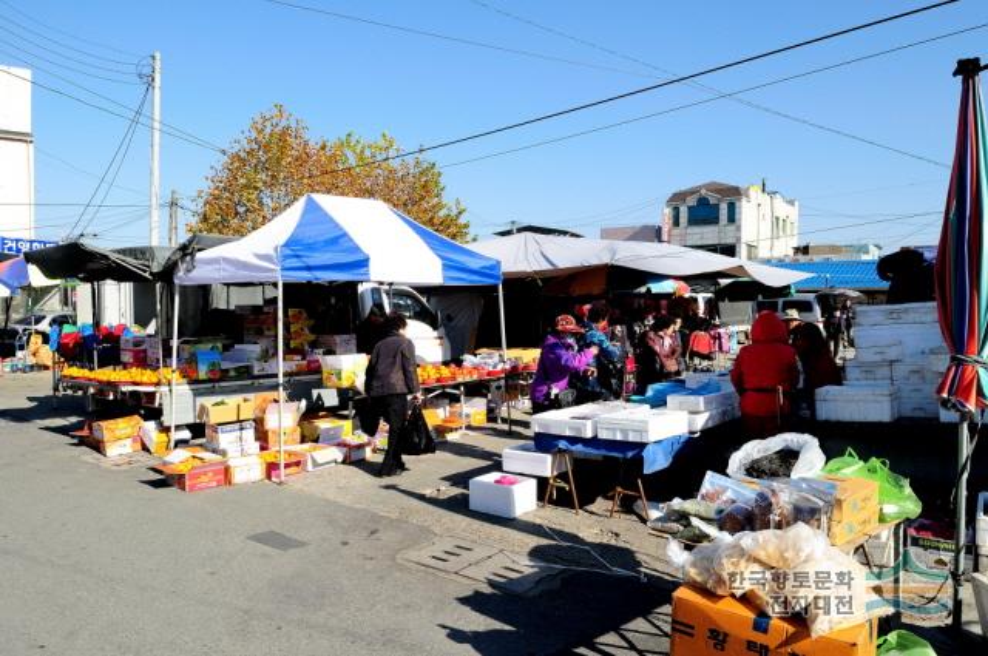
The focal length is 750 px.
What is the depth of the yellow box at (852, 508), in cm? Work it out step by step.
Opposite edges: (846, 477), (846, 548)
Physical span ≈ 36.3 cm
Span in pixels = 548 − 477 = 71 px
Depth = focal length × physical span ÷ span in pixels = 750 × 36.3 ÷ 71 = 383.5 cm
